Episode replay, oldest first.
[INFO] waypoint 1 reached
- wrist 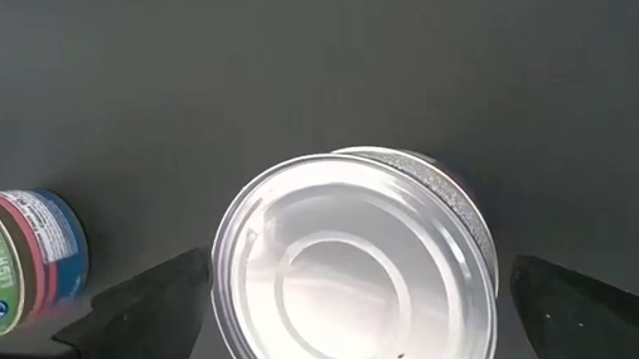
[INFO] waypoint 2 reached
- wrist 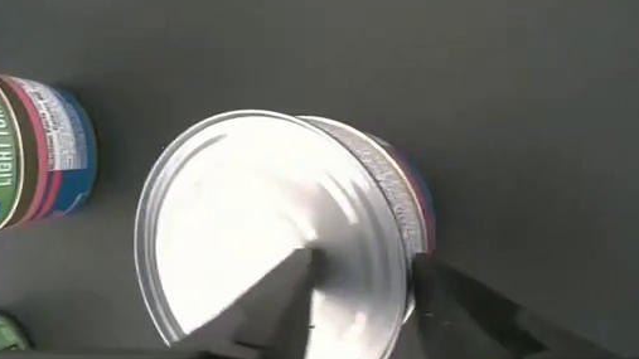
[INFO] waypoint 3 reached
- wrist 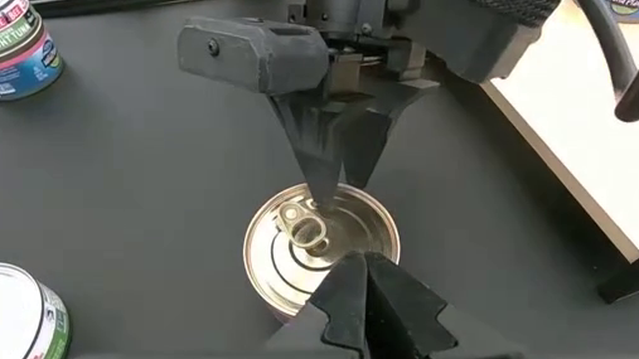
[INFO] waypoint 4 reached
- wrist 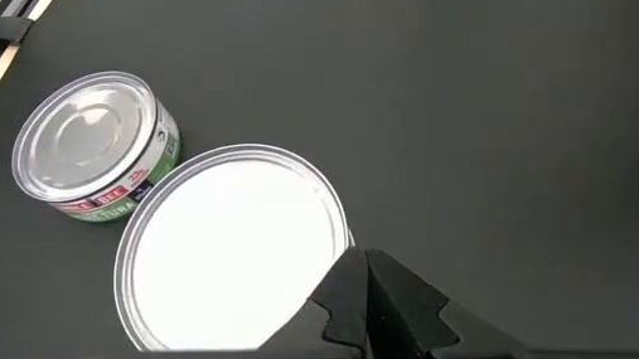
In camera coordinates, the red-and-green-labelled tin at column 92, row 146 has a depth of 223 mm.
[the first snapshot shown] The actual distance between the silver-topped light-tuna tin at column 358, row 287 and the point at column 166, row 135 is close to 161 mm.
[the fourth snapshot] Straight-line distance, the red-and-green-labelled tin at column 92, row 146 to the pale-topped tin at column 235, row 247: 131 mm.
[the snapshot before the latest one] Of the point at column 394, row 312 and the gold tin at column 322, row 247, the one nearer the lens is the point at column 394, row 312.
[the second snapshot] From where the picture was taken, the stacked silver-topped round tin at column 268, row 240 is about 110 mm away.
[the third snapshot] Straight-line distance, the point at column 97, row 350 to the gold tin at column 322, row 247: 147 mm.
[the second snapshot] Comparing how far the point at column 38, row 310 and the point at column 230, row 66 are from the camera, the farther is the point at column 38, row 310.
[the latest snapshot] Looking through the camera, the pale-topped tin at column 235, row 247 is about 141 mm away.
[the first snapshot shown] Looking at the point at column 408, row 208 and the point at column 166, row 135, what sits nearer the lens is the point at column 408, row 208.
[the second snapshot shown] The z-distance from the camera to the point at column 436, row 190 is 170 mm.
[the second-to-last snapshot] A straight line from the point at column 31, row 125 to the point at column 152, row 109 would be 104 mm long.
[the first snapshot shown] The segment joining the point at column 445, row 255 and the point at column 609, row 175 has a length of 93 mm.
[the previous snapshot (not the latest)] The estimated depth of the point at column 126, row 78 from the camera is 394 mm.
